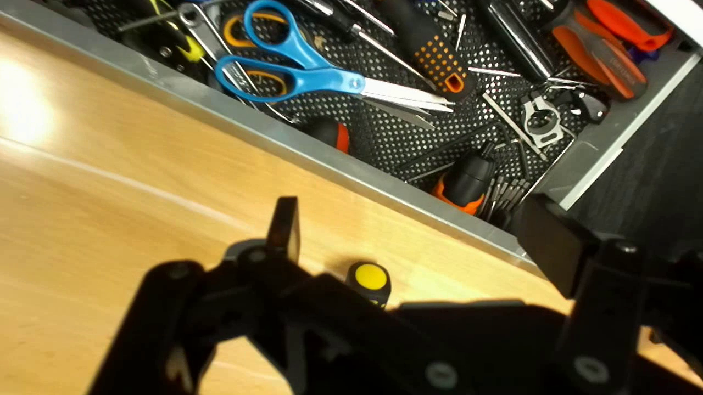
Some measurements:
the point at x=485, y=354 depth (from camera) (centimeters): 8
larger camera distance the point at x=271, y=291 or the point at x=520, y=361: point at x=271, y=291
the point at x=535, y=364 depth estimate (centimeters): 8
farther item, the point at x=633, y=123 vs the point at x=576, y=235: point at x=633, y=123
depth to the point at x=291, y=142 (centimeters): 36
